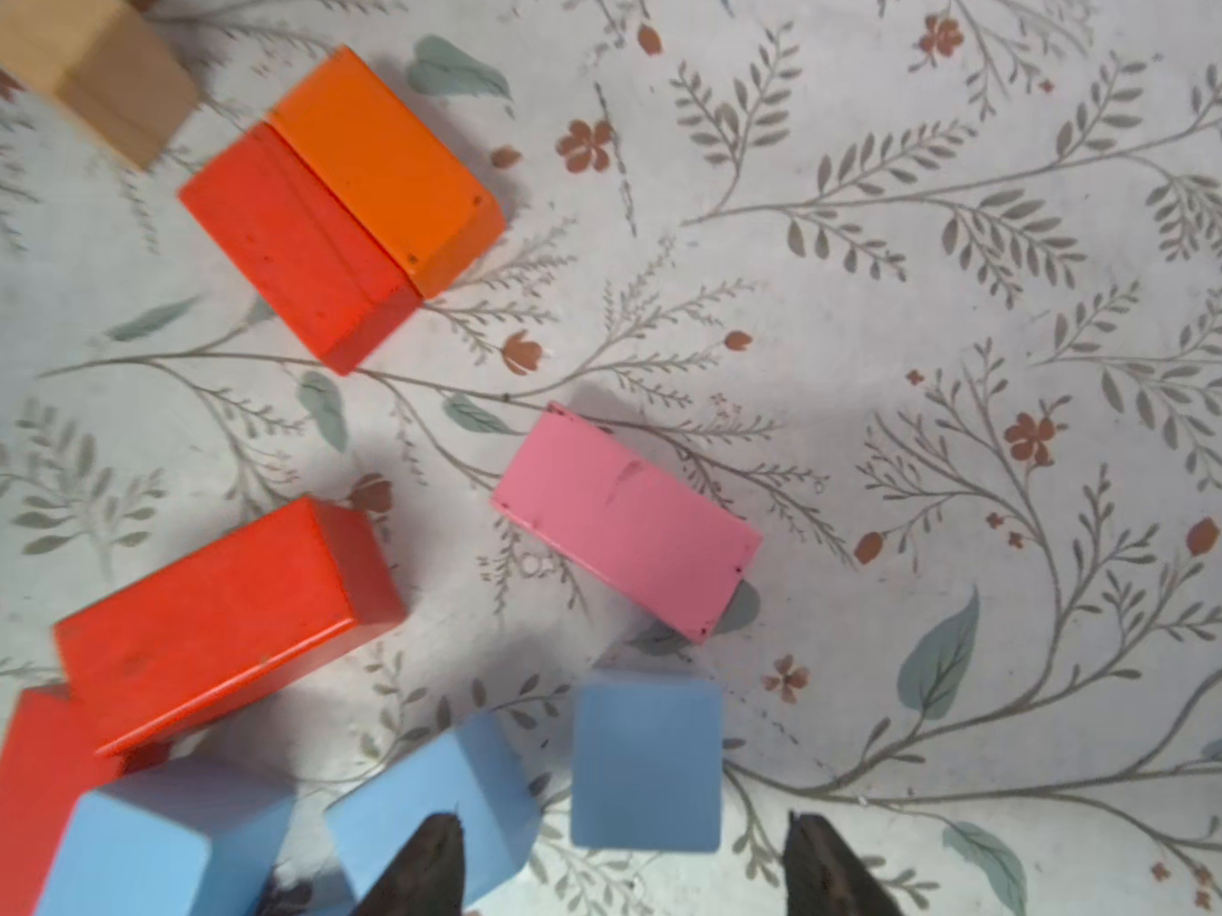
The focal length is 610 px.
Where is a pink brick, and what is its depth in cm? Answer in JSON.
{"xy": [611, 511], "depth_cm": 14.4}
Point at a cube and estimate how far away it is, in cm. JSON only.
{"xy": [170, 843], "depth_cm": 12.3}
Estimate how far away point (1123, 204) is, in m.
0.170
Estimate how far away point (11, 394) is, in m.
0.167
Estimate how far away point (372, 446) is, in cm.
16.3
